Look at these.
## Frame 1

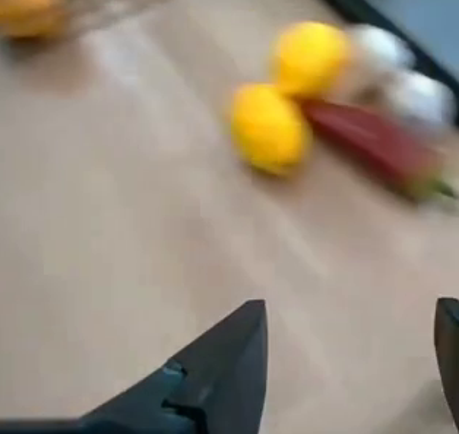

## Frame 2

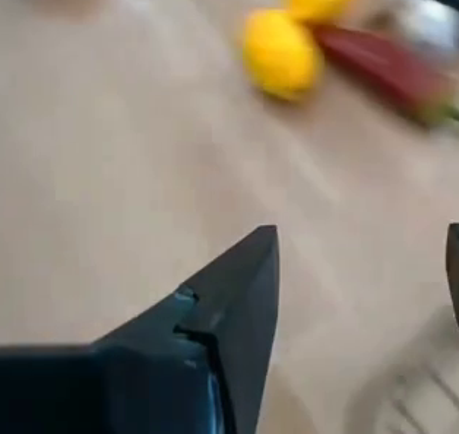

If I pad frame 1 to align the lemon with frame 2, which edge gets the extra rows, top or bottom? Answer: bottom
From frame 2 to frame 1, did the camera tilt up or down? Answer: up
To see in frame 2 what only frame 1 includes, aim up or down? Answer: up
